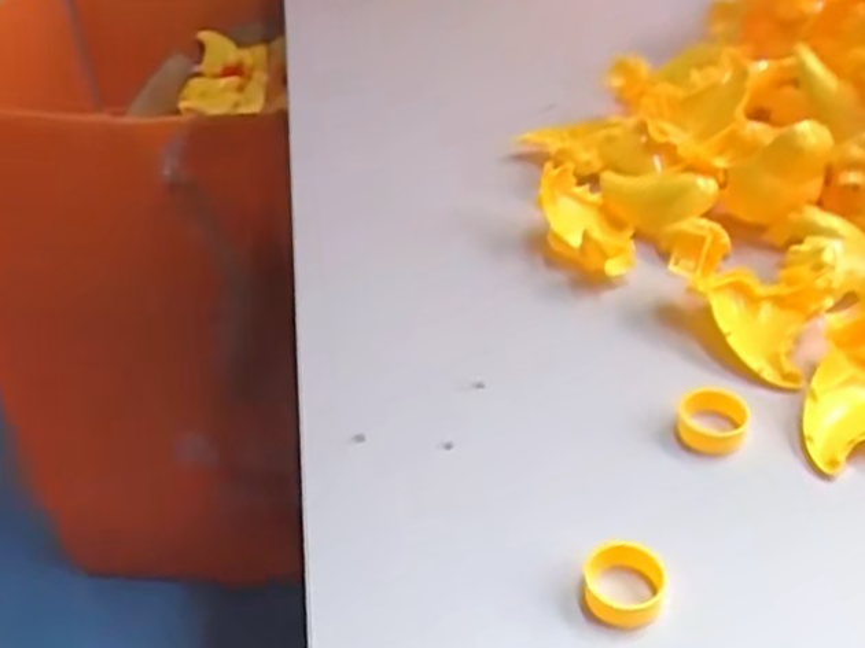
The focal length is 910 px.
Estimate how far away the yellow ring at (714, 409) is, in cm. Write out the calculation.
Endpoints: (675, 421), (749, 421)
Actual size ≈ 2.8 cm
Size in the image = 749 - 675 = 74 px
Distance from the camera = focal length × actual size / size in the image = 910 × 2.8 / 74 = 34.4 cm
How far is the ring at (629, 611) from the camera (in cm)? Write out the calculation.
Endpoints: (622, 540), (622, 629)
Actual size ≈ 2.8 cm
Size in the image = 629 - 540 = 89 px
Distance from the camera = focal length × actual size / size in the image = 910 × 2.8 / 89 = 28.6 cm
